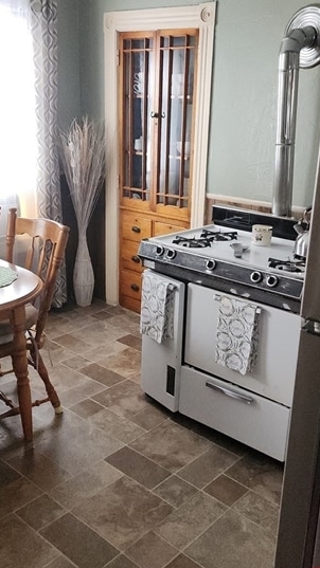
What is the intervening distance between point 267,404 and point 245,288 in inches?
20.9

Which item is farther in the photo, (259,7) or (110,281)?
(110,281)

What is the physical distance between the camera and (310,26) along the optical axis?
2767 millimetres

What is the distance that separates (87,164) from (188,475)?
7.86ft

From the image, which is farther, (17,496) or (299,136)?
(299,136)

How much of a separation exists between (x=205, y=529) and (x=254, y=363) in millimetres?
717

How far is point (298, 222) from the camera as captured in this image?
292cm

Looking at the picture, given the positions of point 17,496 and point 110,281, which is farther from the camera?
point 110,281

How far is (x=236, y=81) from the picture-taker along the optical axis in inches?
126

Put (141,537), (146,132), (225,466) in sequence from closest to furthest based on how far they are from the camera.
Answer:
(141,537), (225,466), (146,132)

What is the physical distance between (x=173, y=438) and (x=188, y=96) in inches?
84.7

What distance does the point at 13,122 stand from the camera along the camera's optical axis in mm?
3744

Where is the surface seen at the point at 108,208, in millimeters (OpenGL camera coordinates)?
(-392, 575, -4185)

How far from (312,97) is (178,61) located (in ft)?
3.45

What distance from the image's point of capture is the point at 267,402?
94.8 inches

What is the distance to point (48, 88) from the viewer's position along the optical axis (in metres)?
3.82

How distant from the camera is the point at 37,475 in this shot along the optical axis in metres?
2.36

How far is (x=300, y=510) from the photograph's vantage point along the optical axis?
46.7 inches

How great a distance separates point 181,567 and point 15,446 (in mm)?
1020

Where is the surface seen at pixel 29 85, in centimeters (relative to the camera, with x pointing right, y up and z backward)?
(-89, 136, -377)

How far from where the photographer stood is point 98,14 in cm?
387

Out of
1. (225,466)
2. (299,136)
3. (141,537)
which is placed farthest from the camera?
(299,136)

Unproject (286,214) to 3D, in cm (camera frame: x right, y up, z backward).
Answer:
(70, 39, -300)
